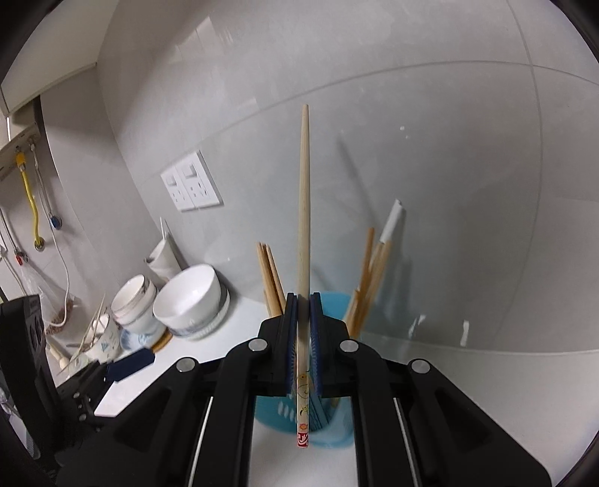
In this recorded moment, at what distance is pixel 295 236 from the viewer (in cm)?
28.9

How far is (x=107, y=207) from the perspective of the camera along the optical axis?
470mm

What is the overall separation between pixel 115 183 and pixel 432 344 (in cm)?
81.5

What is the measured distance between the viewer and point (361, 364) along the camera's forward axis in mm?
64

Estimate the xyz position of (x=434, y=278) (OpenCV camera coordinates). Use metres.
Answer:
(0.136, 0.036, 0.213)

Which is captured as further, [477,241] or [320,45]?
[477,241]

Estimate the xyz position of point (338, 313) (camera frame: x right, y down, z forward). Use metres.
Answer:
(0.039, 0.080, 0.256)

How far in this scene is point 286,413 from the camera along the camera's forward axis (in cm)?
19.9

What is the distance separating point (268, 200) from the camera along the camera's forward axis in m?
0.276

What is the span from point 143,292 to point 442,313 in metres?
0.597

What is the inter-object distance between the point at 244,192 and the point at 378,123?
19.3 centimetres

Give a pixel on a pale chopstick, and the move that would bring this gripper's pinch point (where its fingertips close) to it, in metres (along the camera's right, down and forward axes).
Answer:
[303, 210], offset (-0.001, -0.056, 0.004)

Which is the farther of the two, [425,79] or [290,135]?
[290,135]

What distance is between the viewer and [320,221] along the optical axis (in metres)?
0.253

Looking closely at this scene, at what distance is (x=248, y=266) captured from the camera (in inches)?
16.08

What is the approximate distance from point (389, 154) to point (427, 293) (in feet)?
0.520

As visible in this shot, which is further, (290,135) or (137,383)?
(137,383)

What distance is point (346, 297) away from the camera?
249 mm
